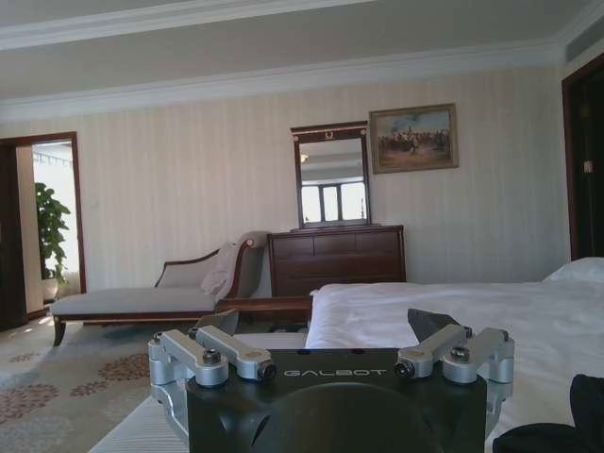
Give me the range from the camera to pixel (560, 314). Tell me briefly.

Its depth is about 1.01m.

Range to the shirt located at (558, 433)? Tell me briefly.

Approximately 0.41m.

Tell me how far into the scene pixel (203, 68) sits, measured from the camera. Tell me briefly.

3.51m.

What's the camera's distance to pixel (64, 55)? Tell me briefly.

3.10m from the camera.

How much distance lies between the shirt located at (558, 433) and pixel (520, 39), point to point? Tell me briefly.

My estimate is 3.90m.

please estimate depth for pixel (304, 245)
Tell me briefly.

Estimated at 3.20m.

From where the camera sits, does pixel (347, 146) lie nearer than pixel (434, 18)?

no

